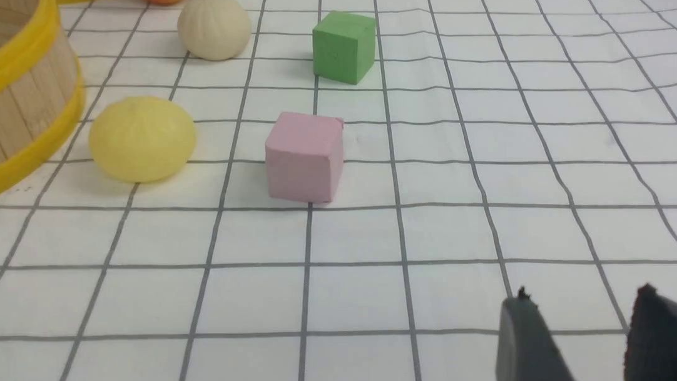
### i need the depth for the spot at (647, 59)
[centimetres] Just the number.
41.6

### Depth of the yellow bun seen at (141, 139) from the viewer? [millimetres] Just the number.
298

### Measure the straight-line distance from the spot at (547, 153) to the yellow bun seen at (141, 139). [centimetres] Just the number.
23.0

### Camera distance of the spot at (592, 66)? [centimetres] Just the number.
41.1

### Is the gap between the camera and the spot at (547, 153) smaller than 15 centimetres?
no

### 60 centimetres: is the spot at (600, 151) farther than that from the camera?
no

